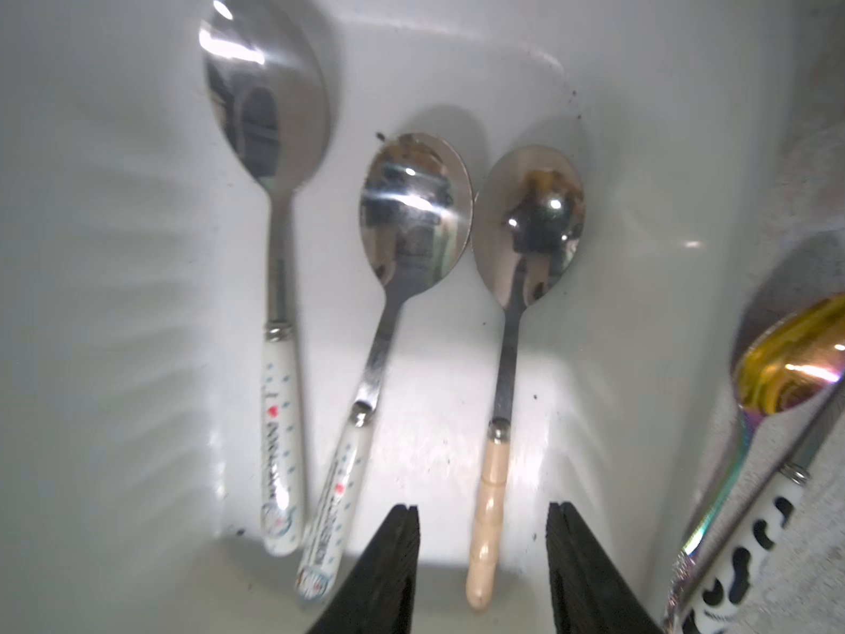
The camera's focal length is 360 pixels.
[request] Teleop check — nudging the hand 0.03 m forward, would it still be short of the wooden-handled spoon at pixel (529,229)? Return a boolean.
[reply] true
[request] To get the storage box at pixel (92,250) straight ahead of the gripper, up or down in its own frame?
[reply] up
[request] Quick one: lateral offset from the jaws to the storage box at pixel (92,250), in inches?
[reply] 3.9 in to the left
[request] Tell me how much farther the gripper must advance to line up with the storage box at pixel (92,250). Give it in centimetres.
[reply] 2.8 cm
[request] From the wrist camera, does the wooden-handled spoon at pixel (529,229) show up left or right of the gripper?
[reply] right
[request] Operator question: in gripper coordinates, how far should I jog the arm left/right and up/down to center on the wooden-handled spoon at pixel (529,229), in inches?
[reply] 0.7 in to the right, then 2.4 in up
